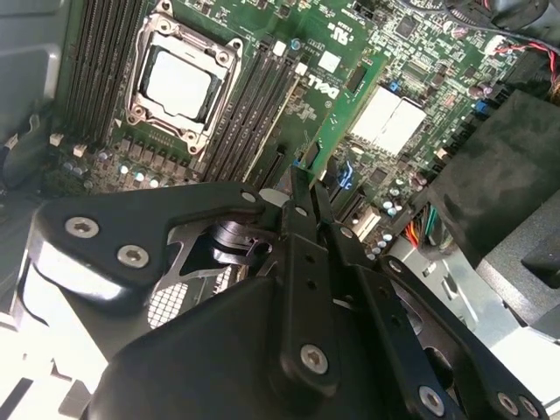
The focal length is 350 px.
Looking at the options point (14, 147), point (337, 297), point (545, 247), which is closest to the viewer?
point (337, 297)

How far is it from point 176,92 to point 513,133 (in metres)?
0.241

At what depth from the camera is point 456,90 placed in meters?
0.265

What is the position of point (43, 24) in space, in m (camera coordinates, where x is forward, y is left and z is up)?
(0.235, 0.162, 0.125)

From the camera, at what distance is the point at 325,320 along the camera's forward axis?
76 mm

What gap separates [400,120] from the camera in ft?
0.884

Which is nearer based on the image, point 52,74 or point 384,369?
point 384,369

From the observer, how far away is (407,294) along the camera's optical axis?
4.44 inches

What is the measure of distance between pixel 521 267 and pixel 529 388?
0.088 m

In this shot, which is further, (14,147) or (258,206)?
(14,147)

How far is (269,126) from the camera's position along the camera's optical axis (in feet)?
0.940

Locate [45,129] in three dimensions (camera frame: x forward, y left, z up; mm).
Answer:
(295, 201, 67)

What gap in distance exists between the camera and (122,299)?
0.070 metres

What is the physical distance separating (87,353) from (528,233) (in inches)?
8.27

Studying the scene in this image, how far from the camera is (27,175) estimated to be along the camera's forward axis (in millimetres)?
295

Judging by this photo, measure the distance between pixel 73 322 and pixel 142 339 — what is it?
1.8 centimetres

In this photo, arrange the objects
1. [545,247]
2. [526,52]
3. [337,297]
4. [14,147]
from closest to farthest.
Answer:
[337,297] → [545,247] → [526,52] → [14,147]

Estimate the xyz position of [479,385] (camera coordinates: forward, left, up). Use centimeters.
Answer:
(8.3, -4.9, -4.3)

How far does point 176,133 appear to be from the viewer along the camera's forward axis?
0.954 ft

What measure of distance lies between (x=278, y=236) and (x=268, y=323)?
0.131ft

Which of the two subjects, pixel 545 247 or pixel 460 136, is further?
pixel 460 136

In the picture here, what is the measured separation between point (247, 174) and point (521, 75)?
8.66 inches

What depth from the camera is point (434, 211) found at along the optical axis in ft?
0.936
